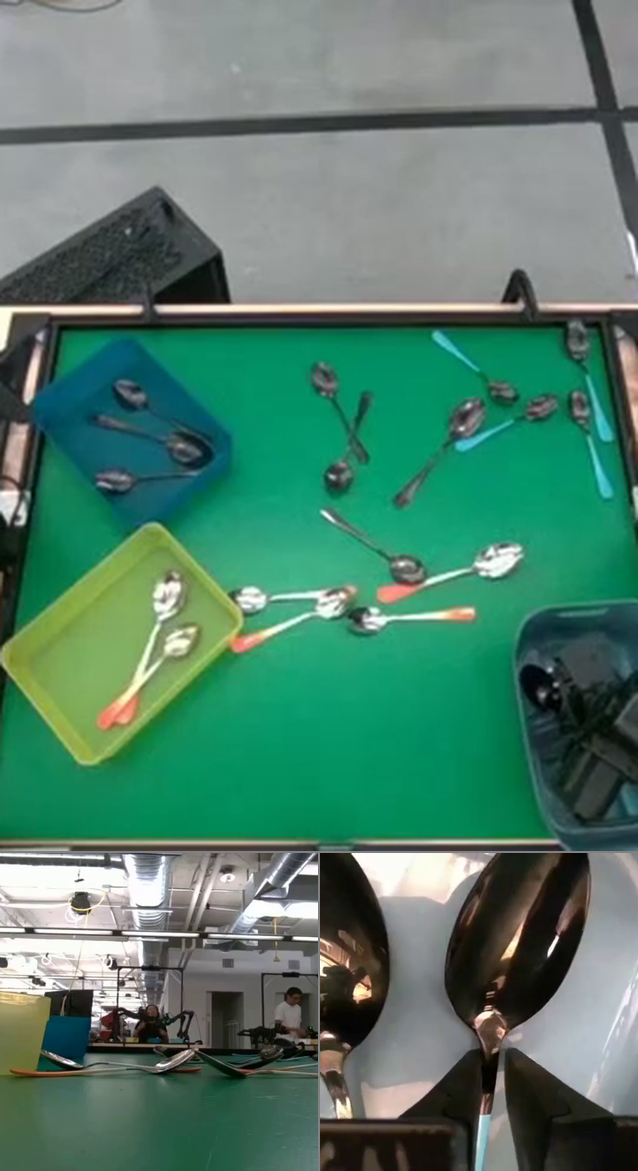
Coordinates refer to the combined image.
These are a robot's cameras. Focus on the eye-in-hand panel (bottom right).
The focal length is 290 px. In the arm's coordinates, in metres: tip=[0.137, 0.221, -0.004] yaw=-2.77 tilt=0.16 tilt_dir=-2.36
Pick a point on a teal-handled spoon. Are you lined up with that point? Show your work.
Teal-handled spoon: at (514, 937)
Spot straight below the gripper: (487, 1061)
Error right in the picture ~ 0.006 m
Error up in the picture ~ 0.046 m
Picture right, in the arm's axes = (cos(yaw), sin(yaw)) = (cos(-2.77), sin(-2.77)) = (-0.932, -0.363)
Picture up, in the arm's axes = (-sin(yaw), cos(yaw)) = (0.363, -0.932)
Move = error right * picture right + error up * picture up = 0.006 * (-0.932, -0.363) + 0.046 * (0.363, -0.932) = (0.011, -0.045) m
New position = tip + move = (0.137, 0.221) + (0.011, -0.045) = (0.148, 0.176) m
Length of the move = sqrt(0.011**2 + (-0.045)**2) = 0.046 m
Lined up (within 0.02 m)? 0.046 >= 0.02, so no
